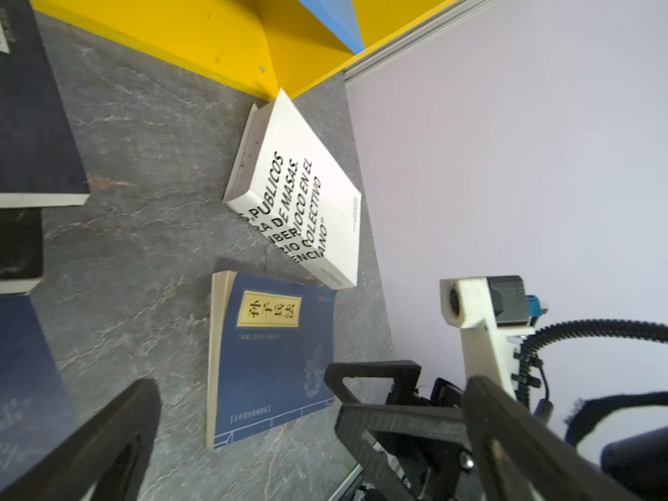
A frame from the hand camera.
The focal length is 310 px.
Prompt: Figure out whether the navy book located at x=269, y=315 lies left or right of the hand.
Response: Left

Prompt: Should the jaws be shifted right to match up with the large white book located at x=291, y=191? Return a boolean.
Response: False

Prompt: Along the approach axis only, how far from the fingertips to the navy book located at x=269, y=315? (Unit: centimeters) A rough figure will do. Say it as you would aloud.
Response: Eighteen centimetres

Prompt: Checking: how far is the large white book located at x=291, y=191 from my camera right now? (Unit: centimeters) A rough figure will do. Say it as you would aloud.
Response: Thirty-six centimetres

